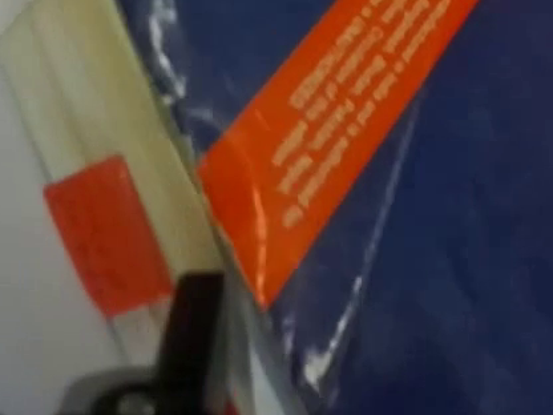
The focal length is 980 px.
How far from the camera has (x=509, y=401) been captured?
0.610 ft

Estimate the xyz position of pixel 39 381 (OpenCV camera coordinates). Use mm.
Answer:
(-46, 34, 191)

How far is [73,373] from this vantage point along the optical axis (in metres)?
0.20

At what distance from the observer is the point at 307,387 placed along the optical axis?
161 millimetres

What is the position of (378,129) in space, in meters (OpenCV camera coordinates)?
(0.019, -0.015, 0.185)

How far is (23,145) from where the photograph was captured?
0.20 m

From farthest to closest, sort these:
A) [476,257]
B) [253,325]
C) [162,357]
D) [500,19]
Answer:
[500,19]
[476,257]
[253,325]
[162,357]

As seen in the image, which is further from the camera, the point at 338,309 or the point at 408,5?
the point at 408,5

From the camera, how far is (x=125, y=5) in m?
0.16

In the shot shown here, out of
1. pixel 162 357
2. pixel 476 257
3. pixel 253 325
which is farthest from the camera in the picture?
pixel 476 257

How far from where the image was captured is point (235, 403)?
0.545ft

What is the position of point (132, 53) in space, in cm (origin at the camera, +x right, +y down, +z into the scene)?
(-2.4, -2.5, 16.2)

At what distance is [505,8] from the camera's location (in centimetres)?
21.7

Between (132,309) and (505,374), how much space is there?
0.237 feet

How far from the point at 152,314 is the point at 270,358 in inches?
1.01

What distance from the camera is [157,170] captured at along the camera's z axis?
0.539 ft

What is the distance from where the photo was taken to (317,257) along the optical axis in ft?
0.56

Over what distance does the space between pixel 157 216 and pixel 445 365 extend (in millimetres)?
60

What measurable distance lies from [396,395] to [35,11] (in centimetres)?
9.6

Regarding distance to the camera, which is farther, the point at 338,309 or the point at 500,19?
the point at 500,19

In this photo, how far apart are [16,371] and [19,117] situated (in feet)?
0.17

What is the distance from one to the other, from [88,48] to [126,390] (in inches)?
2.91

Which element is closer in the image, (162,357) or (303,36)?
(162,357)
